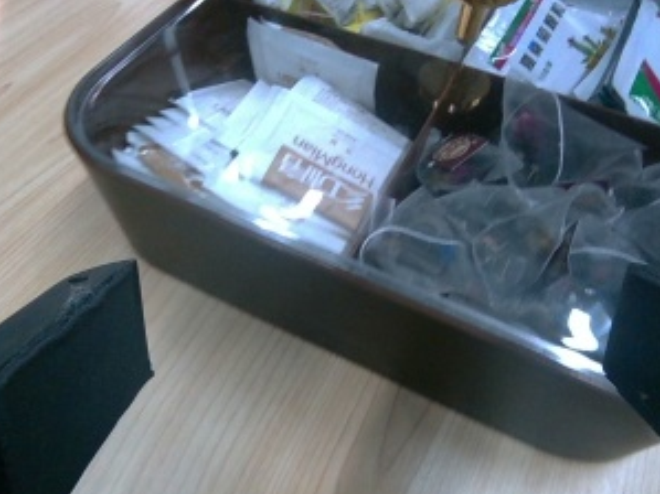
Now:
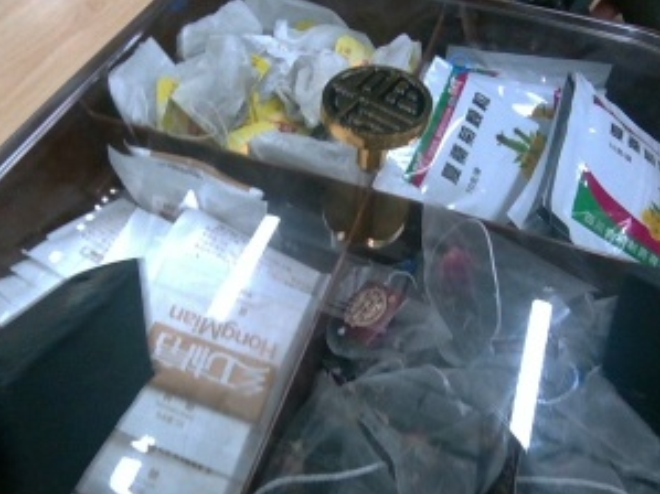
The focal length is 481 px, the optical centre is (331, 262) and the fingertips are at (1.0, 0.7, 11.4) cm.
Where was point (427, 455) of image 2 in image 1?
[496, 247]
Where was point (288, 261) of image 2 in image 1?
[384, 125]
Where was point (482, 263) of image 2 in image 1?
[551, 121]
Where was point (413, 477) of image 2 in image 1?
[486, 258]
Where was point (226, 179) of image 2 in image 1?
[341, 50]
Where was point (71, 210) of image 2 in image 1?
[205, 79]
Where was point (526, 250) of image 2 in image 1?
[588, 117]
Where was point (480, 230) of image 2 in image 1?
[552, 98]
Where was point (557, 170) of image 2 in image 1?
[620, 60]
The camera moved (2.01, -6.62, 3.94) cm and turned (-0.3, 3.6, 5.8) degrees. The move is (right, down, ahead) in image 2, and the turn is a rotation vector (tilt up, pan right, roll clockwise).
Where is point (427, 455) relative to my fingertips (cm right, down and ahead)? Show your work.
Same point in image 1: (496, 247)
Lens distortion: small
With the camera's turn undone = (496, 247) rotated by (0.3, -3.6, -5.8) degrees = (461, 230)
Shift in y = 230 - 455 = -225 px
Pixels from centre = 230 - 262 = -32 px
Depth = (focal length * move down - pixels from centre * move ahead) / shift = (481 * (-6.62) - (-32) * 3.94) / (-225) = (-3184.22 - (-126.08)) / (-225) = -3058.14 / (-225) = 13.6 cm
Right of the camera = (x - centre x) * depth / focal length = (427 - 331) * 13.6 / 481 = 2.7 cm
Down from the camera = (y - centre y) * depth / focal length = (455 - 262) * 13.6 / 481 = 5.5 cm
From the fingertips = (right, down, depth) - fingertips = (2.7, 5.5, 13.6) - (1.0, 0.7, 11.4) = (1.7, 4.8, 2.2) cm
If I closed now, would that point be between the fingertips? no
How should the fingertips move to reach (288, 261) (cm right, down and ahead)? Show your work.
Same point in image 1: (384, 125)
Lens distortion: small
With the camera's turn undone = (384, 125) rotated by (0.3, -3.6, -5.8) degrees = (340, 120)
Shift in y = 120 - 261 = -141 px
Pixels from centre = 120 - 262 = -142 px
Depth = (focal length * move down - pixels from centre * move ahead) / shift = (481 * (-6.62) - (-142) * 3.94) / (-141) = (-3184.22 - (-559.48)) / (-141) = -2624.74 / (-141) = 18.6 cm
Right of the camera = (x - centre x) * depth / focal length = (288 - 331) * 18.6 / 481 = -1.7 cm
Down from the camera = (y - centre y) * depth / focal length = (261 - 262) * 18.6 / 481 = 0.0 cm
From the fingertips = (right, down, depth) - fingertips = (-1.7, 0.0, 18.6) - (1.0, 0.7, 11.4) = (-2.7, -0.7, 7.2) cm
If I closed now, would that point be between the fingertips? no
